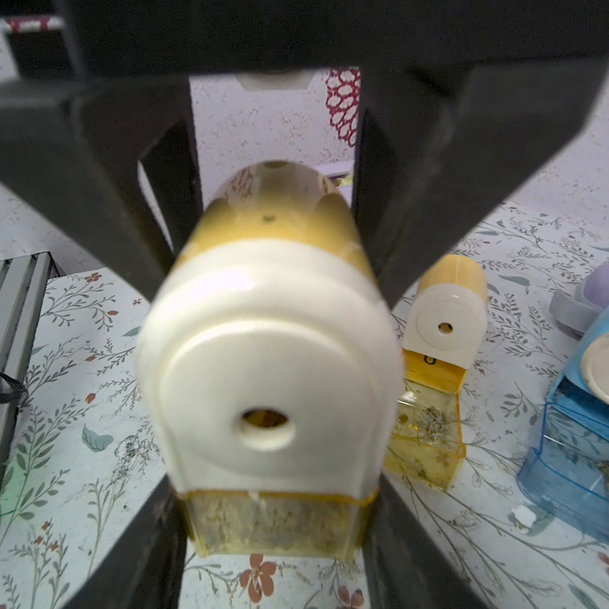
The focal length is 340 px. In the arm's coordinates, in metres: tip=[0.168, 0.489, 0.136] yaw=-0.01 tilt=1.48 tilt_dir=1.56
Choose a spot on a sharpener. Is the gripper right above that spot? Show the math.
Sharpener: at (268, 368)
Spot straight below the gripper: (276, 493)
Gap right in the picture ~ 0.001 m
Gap up in the picture ~ -0.017 m (measured in the arm's xy plane; from this camera angle, the point appears above the landing spot)
Picture right, in the arm's axes = (cos(yaw), sin(yaw)) = (cos(-0.01), sin(-0.01)) = (1.000, -0.010)
Picture up, in the arm's axes = (-sin(yaw), cos(yaw)) = (0.010, 1.000)
Move = gap right * picture right + gap up * picture up = 0.001 * (1.000, -0.010) + (-0.017) * (0.010, 1.000) = (0.001, -0.017) m
New position = tip + move = (0.168, 0.489) + (0.001, -0.017) = (0.169, 0.472) m
Distance to move = sqrt(0.001**2 + (-0.017)**2) = 0.017 m
Lined up (within 0.02 m)? 0.017 < 0.02, so yes
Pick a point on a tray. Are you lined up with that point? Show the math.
Tray: at (238, 519)
Spot straight below the gripper: (276, 493)
Gap right in the picture ~ -0.008 m
Gap up in the picture ~ -0.013 m
Picture right, in the arm's axes = (cos(yaw), sin(yaw)) = (cos(-0.01), sin(-0.01)) = (1.000, -0.010)
Picture up, in the arm's axes = (-sin(yaw), cos(yaw)) = (0.010, 1.000)
Move = gap right * picture right + gap up * picture up = -0.008 * (1.000, -0.010) + (-0.013) * (0.010, 1.000) = (-0.008, -0.013) m
New position = tip + move = (0.168, 0.489) + (-0.008, -0.013) = (0.160, 0.476) m
Distance to move = sqrt((-0.008)**2 + (-0.013)**2) = 0.015 m
Lined up (within 0.02 m)? 0.015 < 0.02, so yes
